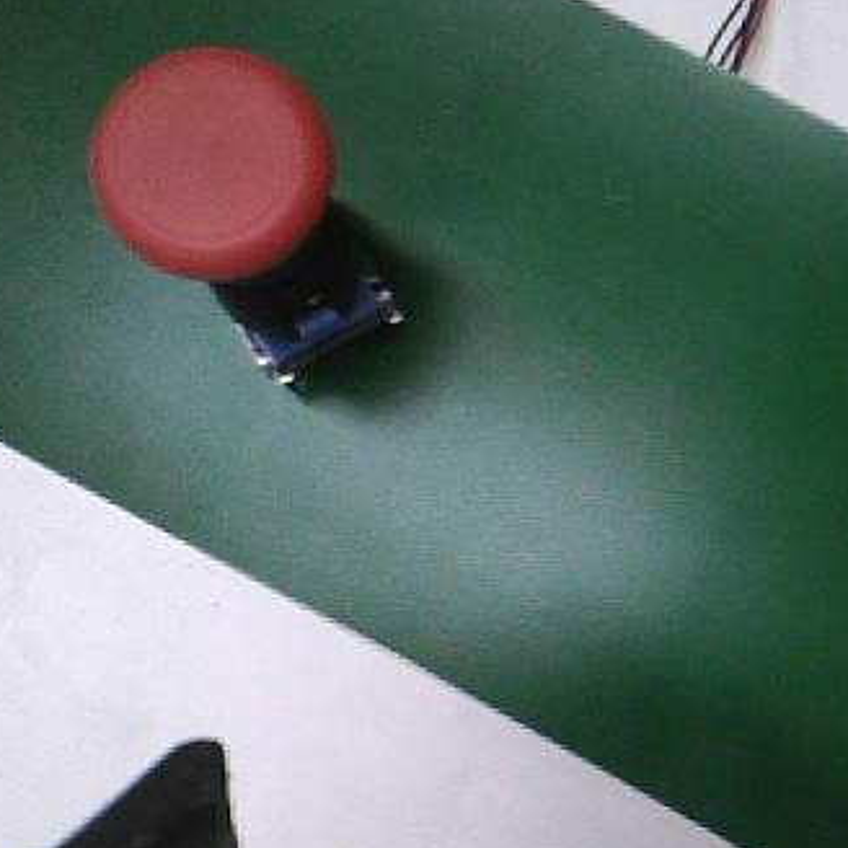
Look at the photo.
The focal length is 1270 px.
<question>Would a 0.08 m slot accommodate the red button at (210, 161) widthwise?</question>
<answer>yes</answer>
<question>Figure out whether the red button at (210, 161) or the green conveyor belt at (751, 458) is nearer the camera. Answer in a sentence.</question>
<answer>The closer one is the red button.</answer>
